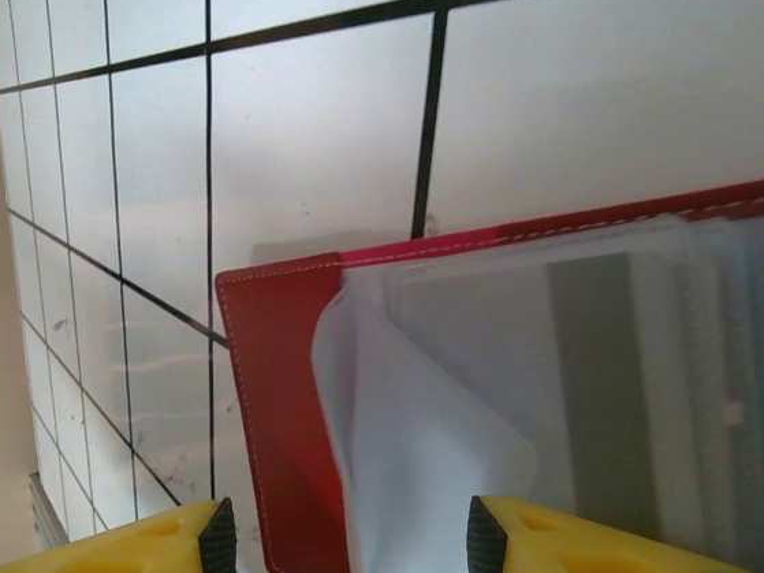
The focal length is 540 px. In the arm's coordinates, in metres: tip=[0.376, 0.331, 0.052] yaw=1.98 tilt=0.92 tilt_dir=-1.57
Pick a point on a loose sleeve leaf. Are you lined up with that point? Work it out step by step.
Loose sleeve leaf: at (421, 458)
Spot straight below the gripper: (465, 476)
Gap right in the image: about -0.012 m
Gap up in the image: about 0.001 m
Image right, in the arm's axes = (cos(yaw), sin(yaw)) = (cos(1.98), sin(1.98)) = (-0.398, 0.917)
Image up, in the arm's axes = (-sin(yaw), cos(yaw)) = (-0.917, -0.398)
Move = gap right * image right + gap up * image up = -0.012 * (-0.398, 0.917) + 0.001 * (-0.917, -0.398) = (0.004, -0.011) m
Target = tip + move = (0.376, 0.331) + (0.004, -0.011) = (0.380, 0.320) m
Distance to move = sqrt(0.004^2 + (-0.011)^2) = 0.012 m
Lined up (within 0.02 m)? 0.012 < 0.02, so yes
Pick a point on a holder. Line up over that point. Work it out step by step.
Holder: at (278, 404)
Spot straight below the gripper: (465, 476)
Gap right in the image: about -0.068 m
Gap up in the image: about 0.002 m
Image right, in the arm's axes = (cos(yaw), sin(yaw)) = (cos(1.98), sin(1.98)) = (-0.398, 0.917)
Image up, in the arm's axes = (-sin(yaw), cos(yaw)) = (-0.917, -0.398)
Move = gap right * image right + gap up * image up = -0.068 * (-0.398, 0.917) + 0.002 * (-0.917, -0.398) = (0.025, -0.063) m
Target = tip + move = (0.376, 0.331) + (0.025, -0.063) = (0.401, 0.268) m
Distance to move = sqrt(0.025^2 + (-0.063)^2) = 0.068 m
Lined up to begin with (within 0.02 m)? 0.068 >= 0.02, so no
